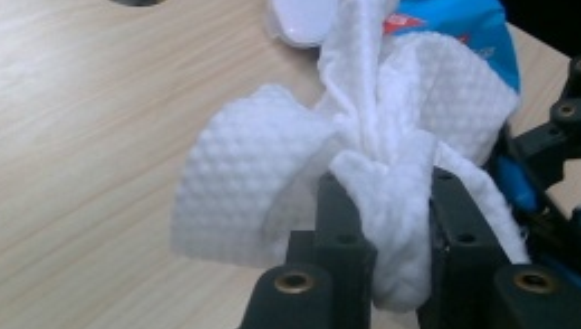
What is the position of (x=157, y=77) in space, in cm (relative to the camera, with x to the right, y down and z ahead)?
(-8.3, -5.5, 31.8)

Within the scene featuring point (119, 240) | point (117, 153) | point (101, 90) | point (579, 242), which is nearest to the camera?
point (579, 242)

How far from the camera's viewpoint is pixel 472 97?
0.148 meters

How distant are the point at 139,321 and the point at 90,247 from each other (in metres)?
0.045

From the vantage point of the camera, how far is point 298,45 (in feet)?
1.132

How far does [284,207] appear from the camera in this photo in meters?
0.100

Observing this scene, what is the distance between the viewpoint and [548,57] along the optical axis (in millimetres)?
417

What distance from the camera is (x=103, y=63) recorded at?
0.319m

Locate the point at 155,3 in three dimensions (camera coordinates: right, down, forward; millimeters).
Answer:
(-101, -122, 381)

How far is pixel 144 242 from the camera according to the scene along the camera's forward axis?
239 millimetres

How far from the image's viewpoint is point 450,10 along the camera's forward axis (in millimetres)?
293

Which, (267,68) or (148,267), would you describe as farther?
(267,68)

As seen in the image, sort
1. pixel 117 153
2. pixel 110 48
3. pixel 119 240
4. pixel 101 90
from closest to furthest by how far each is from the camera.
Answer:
pixel 119 240
pixel 117 153
pixel 101 90
pixel 110 48

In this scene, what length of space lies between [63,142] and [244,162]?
20.6 cm

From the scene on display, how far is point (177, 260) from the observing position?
235mm

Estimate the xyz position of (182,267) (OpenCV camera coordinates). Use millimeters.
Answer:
(-50, 49, 233)

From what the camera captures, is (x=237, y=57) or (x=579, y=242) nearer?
(x=579, y=242)

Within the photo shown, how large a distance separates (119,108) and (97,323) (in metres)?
0.132

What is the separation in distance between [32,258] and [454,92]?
195 mm

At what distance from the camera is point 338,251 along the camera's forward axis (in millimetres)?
74

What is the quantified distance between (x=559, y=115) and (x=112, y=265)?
0.642 feet

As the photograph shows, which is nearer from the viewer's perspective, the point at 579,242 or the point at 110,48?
the point at 579,242

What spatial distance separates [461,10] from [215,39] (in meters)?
0.170
